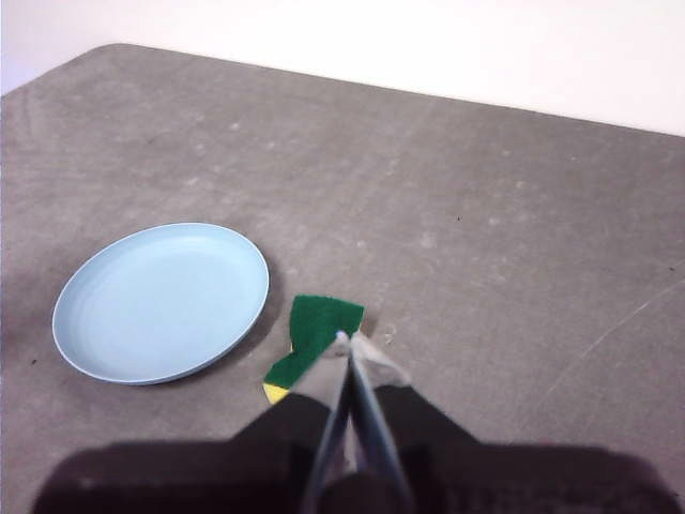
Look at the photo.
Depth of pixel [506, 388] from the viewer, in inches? 16.4
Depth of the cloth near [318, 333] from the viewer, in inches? 16.5
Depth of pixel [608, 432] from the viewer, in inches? 15.3
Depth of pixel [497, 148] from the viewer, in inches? 26.6
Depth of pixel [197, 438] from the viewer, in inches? 15.4
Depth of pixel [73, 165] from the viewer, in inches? 26.1
